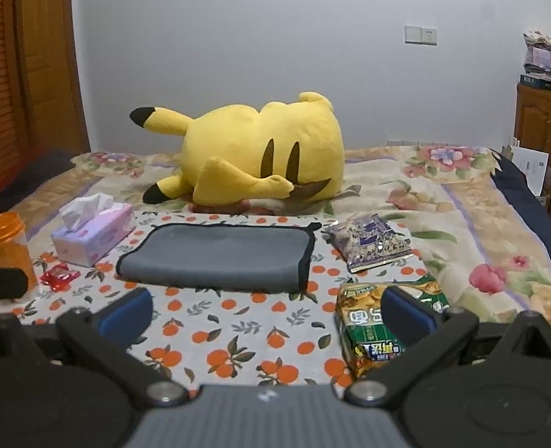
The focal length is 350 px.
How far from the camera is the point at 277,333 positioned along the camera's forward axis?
1.365 ft

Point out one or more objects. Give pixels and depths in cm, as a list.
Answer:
- green snack bag (365, 323): 36.8 cm

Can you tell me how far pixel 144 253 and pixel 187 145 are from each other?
315 mm

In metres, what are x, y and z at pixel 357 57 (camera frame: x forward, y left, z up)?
(1.579, -0.422, 0.838)

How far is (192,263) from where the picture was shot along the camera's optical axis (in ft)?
1.74

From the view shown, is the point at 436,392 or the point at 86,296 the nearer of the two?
the point at 436,392

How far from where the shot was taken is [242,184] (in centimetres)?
70.7

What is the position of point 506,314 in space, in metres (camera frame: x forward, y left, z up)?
(0.422, -0.347, -0.139)

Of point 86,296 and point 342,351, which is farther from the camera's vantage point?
point 86,296

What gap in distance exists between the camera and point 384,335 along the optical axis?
352 millimetres

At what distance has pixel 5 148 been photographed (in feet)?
2.74

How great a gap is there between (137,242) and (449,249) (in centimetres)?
58.6

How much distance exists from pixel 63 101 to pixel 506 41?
2550mm

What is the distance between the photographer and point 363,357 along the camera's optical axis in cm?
34.0

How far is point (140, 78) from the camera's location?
177.5 centimetres

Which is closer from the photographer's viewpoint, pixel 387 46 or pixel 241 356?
pixel 241 356

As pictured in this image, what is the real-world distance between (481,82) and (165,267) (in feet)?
5.95

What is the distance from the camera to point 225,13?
1.56 m
